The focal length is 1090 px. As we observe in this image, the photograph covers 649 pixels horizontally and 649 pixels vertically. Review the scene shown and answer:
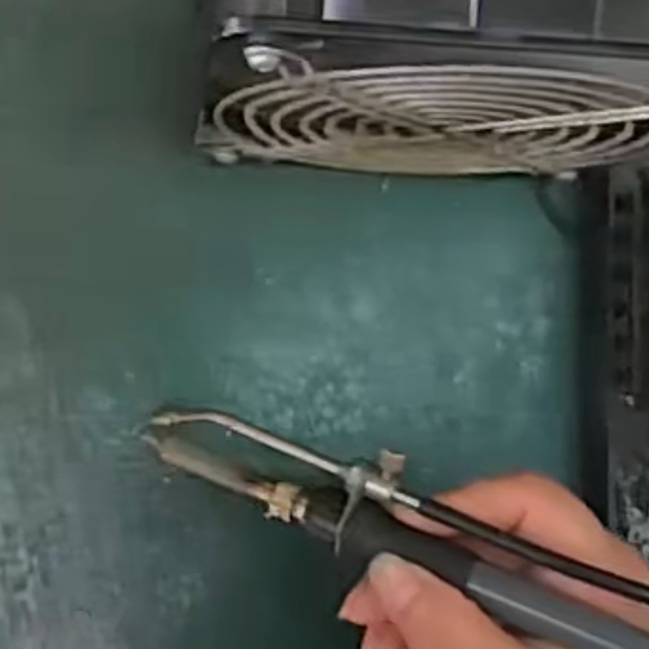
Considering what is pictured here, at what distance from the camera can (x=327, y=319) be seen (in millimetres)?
405

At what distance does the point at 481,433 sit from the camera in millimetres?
411

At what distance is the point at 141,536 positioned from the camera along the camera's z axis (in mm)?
388

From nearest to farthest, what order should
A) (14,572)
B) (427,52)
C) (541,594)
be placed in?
1. (427,52)
2. (541,594)
3. (14,572)

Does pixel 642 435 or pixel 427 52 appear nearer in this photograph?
pixel 427 52

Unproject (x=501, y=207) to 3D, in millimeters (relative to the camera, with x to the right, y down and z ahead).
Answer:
(66, -43, 418)

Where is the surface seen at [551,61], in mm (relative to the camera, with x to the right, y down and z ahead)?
(53, -61, 268)

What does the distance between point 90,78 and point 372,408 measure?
6.15 inches

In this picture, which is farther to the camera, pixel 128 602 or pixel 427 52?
pixel 128 602

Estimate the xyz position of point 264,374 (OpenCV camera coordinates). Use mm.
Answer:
(-22, 19, 400)

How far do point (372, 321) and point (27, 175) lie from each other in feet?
0.45

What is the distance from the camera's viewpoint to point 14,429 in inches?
15.08

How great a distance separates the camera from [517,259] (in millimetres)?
418

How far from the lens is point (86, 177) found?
1.287 ft

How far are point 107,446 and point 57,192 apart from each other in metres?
0.09

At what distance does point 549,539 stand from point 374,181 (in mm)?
159

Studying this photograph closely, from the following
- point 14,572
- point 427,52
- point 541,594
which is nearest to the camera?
point 427,52

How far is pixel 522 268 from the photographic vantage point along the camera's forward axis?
41.9cm

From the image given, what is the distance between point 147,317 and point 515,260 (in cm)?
13.9

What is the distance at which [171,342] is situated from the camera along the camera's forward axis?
398 millimetres

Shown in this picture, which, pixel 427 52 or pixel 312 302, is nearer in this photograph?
pixel 427 52

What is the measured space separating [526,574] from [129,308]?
17.4cm

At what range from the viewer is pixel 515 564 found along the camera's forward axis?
308mm
